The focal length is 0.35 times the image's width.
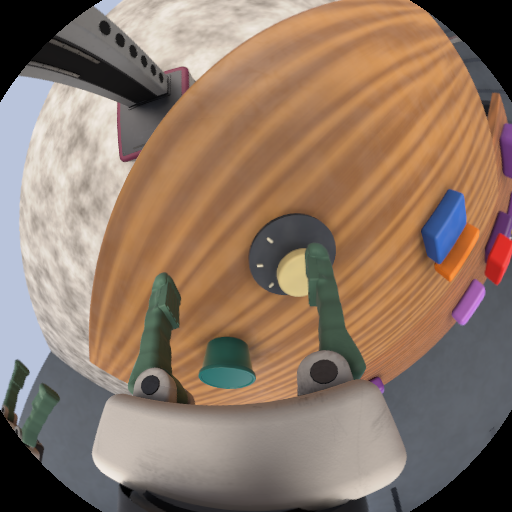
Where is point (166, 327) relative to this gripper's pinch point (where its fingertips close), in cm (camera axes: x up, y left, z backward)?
(-2.9, 4.1, 4.1)

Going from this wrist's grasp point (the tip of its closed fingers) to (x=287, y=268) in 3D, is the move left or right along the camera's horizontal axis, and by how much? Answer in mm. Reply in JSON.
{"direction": "right", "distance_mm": 50}

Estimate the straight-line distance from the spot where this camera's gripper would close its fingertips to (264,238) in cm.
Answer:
11.1

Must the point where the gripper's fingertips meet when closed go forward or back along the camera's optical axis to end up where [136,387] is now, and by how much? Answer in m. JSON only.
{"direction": "back", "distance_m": 0.088}

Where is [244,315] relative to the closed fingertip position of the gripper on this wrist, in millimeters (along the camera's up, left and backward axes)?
(-95, 8, -182)

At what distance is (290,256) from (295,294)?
0.055m

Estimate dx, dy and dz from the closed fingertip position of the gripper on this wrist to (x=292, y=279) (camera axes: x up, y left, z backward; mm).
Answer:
(-15, -58, -83)

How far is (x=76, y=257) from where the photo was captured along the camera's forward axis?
103.2 centimetres

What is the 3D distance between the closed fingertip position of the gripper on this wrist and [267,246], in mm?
113

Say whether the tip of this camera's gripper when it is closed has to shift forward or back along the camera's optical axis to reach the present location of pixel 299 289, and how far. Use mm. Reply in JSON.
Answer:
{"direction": "forward", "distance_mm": 91}

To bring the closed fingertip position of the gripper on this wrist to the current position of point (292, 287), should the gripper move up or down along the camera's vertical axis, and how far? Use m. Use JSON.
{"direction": "down", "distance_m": 0.026}

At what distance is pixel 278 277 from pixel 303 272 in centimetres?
3.1

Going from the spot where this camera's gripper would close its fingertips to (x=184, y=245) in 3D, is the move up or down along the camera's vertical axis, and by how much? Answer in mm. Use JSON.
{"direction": "up", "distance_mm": 29}

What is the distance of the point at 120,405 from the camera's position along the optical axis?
0.030m

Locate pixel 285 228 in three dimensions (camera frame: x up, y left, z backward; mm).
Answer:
(36, -38, -230)

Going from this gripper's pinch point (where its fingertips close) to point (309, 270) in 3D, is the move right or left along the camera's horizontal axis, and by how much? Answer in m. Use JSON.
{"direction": "right", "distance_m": 0.045}

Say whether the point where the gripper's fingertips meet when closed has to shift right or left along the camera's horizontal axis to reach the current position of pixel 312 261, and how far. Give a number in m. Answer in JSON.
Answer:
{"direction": "right", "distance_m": 0.049}

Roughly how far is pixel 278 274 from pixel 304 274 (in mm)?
32

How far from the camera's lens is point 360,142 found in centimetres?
19.0

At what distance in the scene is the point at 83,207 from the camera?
0.863m
